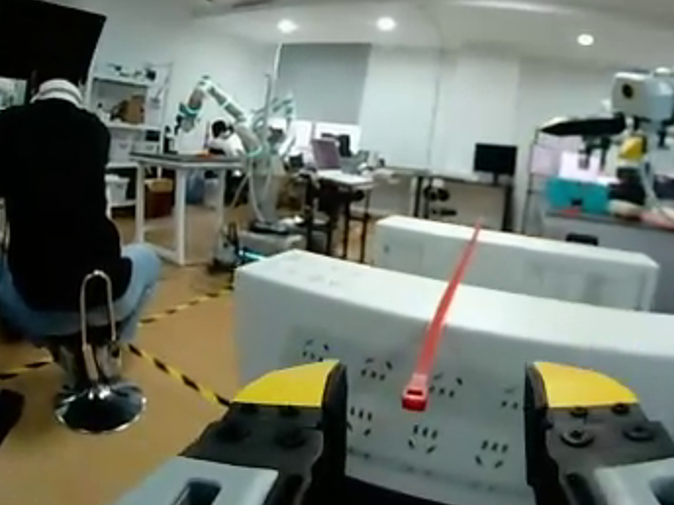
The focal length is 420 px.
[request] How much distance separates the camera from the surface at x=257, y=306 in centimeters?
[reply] ~21.4 cm
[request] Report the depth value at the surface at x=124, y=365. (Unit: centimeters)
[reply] ~160.1 cm
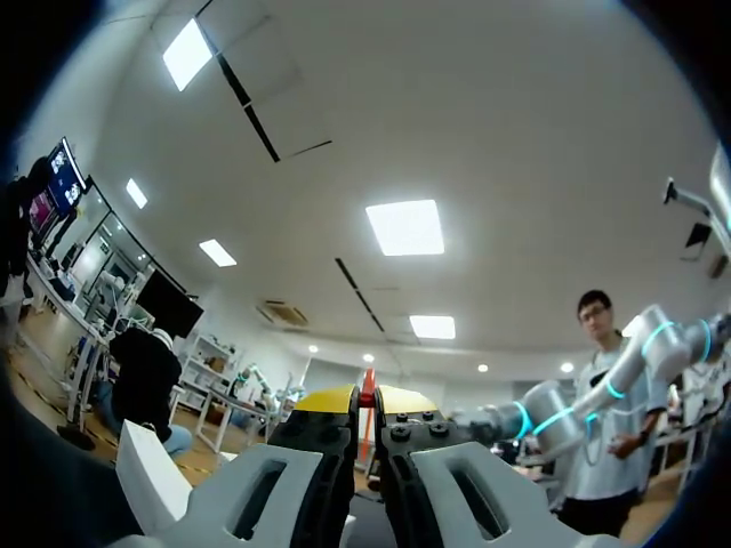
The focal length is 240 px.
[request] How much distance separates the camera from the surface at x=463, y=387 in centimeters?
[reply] ~473.8 cm
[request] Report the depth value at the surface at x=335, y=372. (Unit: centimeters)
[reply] ~590.3 cm
